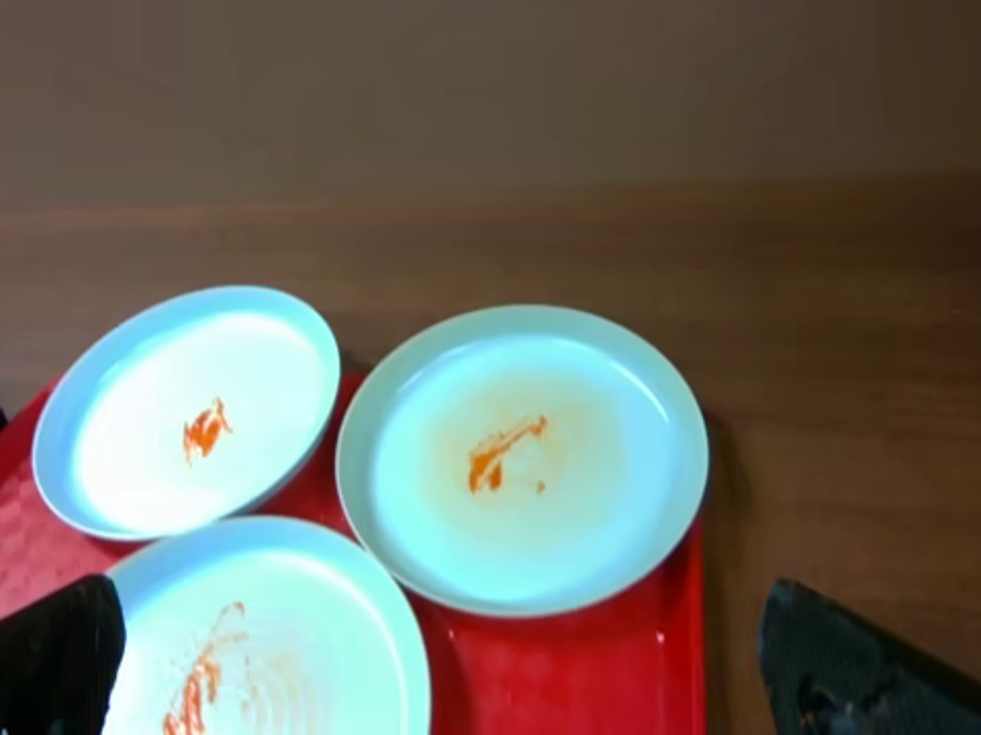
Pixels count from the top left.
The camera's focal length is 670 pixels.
**Question:** Looking at the image, how far left or right of the fingertips is the tray located at (x=593, y=670)? Use centimeters.
**Answer:** Right: 6.3 cm

**Question:** With 10 cm more along my pointing direction, would I still be short of the plate located at (x=524, y=448)? Return a boolean.
**Answer:** True

**Question:** How far must the arm move sideways so the gripper is aligned with the plate located at (x=524, y=448)? Use centimeters.
**Answer:** Right: 4.3 cm

**Question:** What vertical correction in the tool frame aligns the tool tip with the tray located at (x=593, y=670)? Use centimeters.
**Answer:** Down: 15.8 cm

**Question:** Please estimate how far the tray located at (x=593, y=670) lies ahead of the gripper tips along its pointing axis. Use centimeters.
**Answer:** ~12.6 cm

